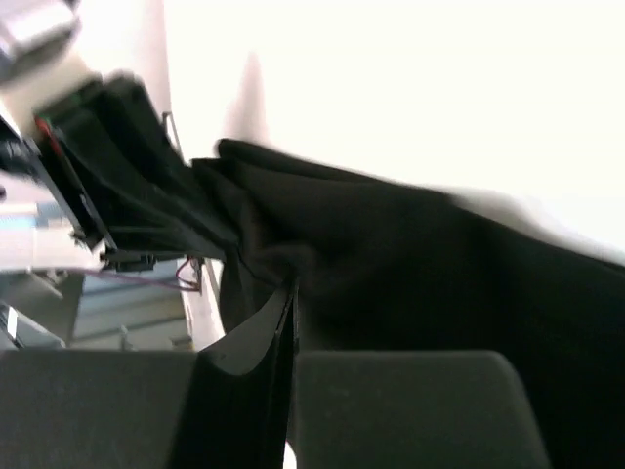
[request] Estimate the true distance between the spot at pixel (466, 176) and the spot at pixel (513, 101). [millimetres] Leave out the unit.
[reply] 21
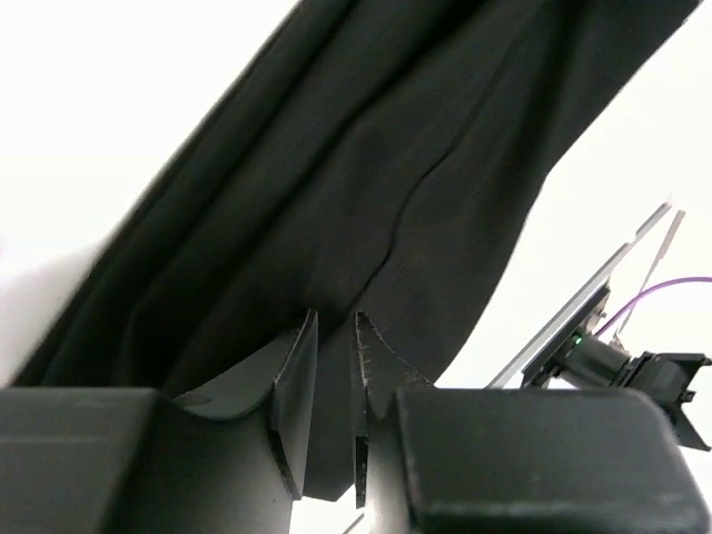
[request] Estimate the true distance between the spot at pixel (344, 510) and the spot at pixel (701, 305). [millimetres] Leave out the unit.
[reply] 673
